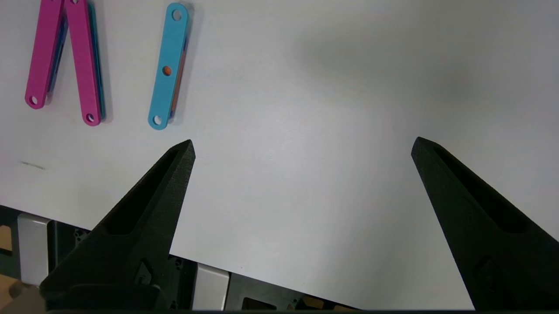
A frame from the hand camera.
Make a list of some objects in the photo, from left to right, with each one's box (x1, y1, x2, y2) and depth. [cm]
- magenta plastic strip: [25, 0, 64, 109], 26.8 cm
- blue plastic strip: [48, 17, 68, 92], 28.1 cm
- magenta plastic strip: [65, 0, 102, 126], 27.3 cm
- blue plastic strip: [88, 1, 106, 120], 27.3 cm
- blue plastic strip: [148, 3, 190, 130], 27.3 cm

